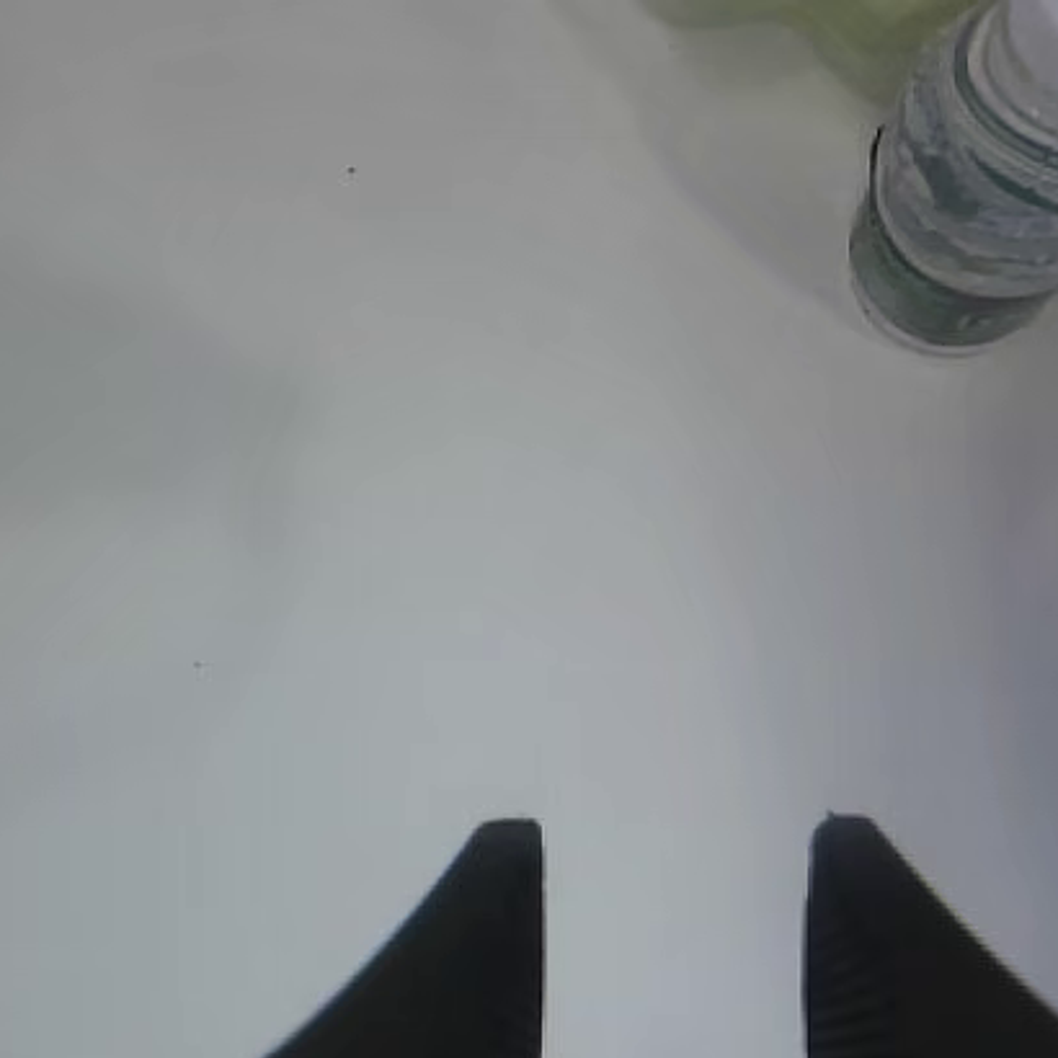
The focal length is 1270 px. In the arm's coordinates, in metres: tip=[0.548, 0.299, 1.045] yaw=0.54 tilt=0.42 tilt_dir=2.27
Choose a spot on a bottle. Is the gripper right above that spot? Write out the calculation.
Bottle: at (1023, 143)
Spot straight below the gripper: (721, 733)
Gap right in the image: about 0.059 m
Gap up in the image: about 0.126 m
Image right, in the arm's axes = (cos(yaw), sin(yaw)) = (cos(0.54), sin(0.54)) = (0.858, 0.514)
Image up, in the arm's axes = (-sin(yaw), cos(yaw)) = (-0.514, 0.858)
Move = gap right * image right + gap up * image up = 0.059 * (0.858, 0.514) + 0.126 * (-0.514, 0.858) = (-0.014, 0.138) m
Target = tip + move = (0.548, 0.299) + (-0.014, 0.138) = (0.534, 0.437) m
Distance to move = sqrt((-0.014)^2 + 0.138^2) = 0.139 m
Lined up (within 0.02 m)? 0.139 >= 0.02, so no
